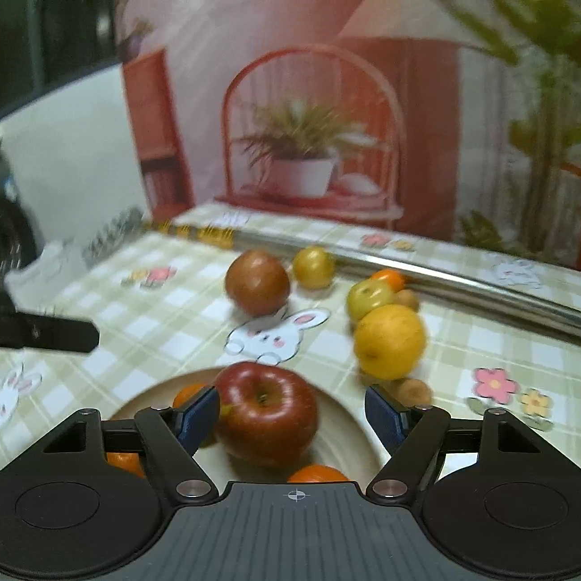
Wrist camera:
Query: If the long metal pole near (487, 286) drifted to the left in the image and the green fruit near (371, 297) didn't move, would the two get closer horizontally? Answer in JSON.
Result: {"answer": "yes"}
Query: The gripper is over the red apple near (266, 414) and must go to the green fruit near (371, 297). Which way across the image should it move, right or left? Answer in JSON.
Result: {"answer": "right"}
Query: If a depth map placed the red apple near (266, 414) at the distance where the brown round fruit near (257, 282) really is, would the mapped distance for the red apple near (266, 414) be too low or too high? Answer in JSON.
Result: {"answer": "too high"}
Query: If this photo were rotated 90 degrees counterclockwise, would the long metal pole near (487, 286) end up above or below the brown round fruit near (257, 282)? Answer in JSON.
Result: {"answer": "above"}
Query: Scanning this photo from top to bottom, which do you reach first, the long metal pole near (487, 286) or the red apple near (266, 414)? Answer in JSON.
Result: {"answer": "the long metal pole"}
